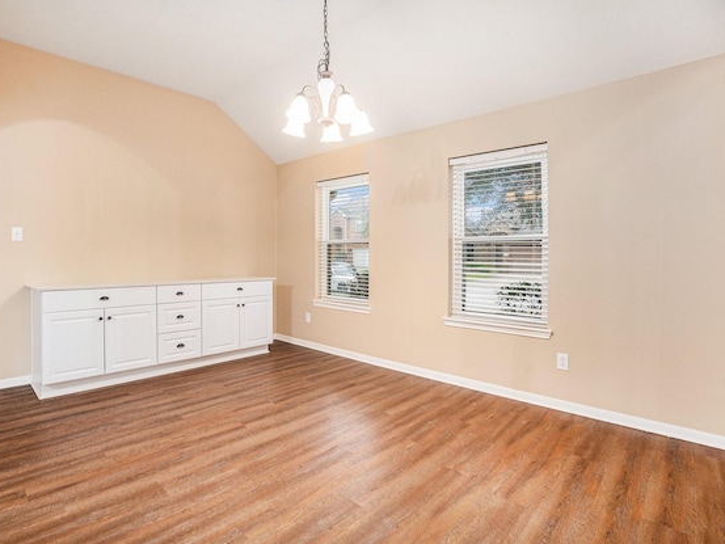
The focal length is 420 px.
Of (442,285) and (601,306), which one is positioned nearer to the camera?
(601,306)

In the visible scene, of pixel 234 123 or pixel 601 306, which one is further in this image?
pixel 234 123

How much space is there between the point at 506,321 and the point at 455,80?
78.5 inches

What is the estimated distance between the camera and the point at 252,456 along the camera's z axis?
7.73 ft

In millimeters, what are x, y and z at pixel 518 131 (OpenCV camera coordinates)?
(1228, -1112, 3388)

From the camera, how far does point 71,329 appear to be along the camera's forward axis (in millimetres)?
3232

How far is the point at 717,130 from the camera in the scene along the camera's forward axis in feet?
8.67

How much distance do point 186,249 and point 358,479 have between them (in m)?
3.34

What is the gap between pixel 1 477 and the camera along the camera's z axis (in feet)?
6.68

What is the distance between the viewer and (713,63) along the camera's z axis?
2.65 m

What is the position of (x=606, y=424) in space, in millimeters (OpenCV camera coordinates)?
(1665, 1043, 2983)

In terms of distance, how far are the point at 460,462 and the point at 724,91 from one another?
8.84ft

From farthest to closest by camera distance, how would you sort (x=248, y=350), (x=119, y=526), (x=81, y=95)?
(x=248, y=350), (x=81, y=95), (x=119, y=526)

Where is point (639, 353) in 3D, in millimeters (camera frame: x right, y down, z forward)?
(1845, 544, 2921)

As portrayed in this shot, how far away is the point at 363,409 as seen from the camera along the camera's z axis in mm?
3119

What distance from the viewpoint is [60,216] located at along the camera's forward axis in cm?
361

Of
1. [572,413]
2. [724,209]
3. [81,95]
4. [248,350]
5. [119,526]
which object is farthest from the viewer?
[248,350]

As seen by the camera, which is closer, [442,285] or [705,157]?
[705,157]

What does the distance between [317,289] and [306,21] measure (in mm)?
2856

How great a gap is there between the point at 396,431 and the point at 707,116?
2.74 metres

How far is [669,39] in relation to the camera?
2.62 m

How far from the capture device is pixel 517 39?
2.90 metres

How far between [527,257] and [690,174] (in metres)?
1.12
